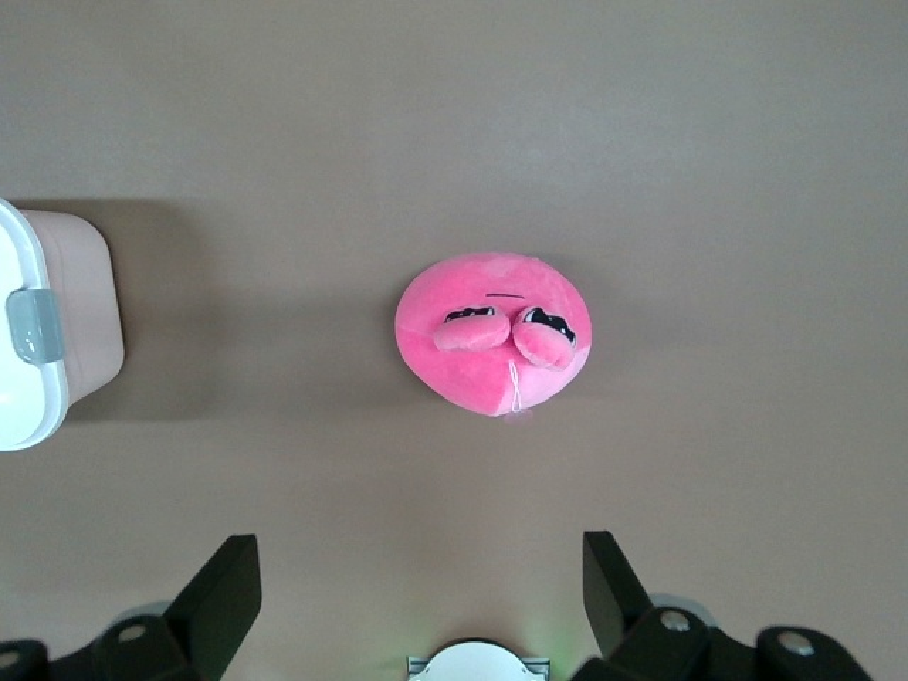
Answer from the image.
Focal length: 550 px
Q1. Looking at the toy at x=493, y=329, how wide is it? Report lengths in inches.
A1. Roughly 6.6 inches

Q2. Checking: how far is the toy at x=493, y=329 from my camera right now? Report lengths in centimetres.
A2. Roughly 42.7 centimetres

